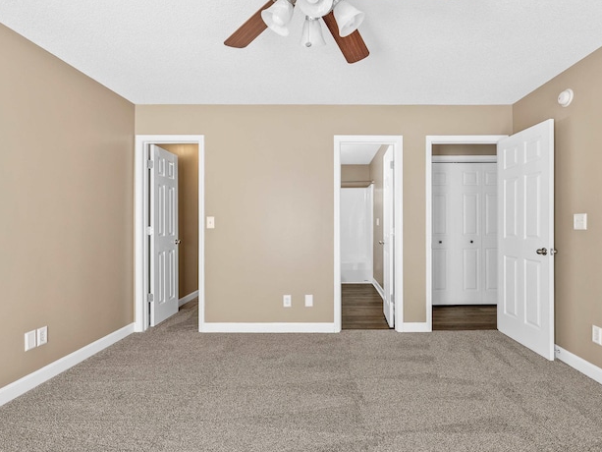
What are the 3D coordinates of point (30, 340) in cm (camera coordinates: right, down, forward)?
(-187, 79, 262)

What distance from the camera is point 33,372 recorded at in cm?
263

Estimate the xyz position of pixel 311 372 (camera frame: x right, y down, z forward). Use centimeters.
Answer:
(8, 112, 287)

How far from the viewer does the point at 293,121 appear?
399 cm

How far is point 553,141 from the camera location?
3.10 m

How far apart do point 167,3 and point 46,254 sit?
195cm

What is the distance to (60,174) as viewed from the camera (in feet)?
9.57

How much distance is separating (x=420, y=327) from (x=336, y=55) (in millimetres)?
2790

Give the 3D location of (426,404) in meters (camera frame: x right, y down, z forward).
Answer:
(0.78, 1.11, 2.35)

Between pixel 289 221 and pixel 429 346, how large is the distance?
1.83 metres

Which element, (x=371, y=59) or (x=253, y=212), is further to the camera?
(x=253, y=212)

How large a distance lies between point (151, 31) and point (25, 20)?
0.75m

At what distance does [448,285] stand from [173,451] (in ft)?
14.2

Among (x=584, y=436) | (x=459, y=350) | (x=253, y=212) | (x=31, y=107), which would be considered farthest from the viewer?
(x=253, y=212)

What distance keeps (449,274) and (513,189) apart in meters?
1.97

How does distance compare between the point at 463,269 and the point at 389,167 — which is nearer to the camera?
the point at 389,167

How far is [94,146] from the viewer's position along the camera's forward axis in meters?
3.35

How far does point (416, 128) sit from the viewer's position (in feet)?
13.0

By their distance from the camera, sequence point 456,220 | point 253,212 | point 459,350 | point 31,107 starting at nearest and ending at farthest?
point 31,107 → point 459,350 → point 253,212 → point 456,220

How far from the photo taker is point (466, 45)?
2.68 meters

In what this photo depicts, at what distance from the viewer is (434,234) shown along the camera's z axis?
5.27 metres

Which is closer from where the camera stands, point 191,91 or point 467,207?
point 191,91

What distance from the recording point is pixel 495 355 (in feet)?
10.6
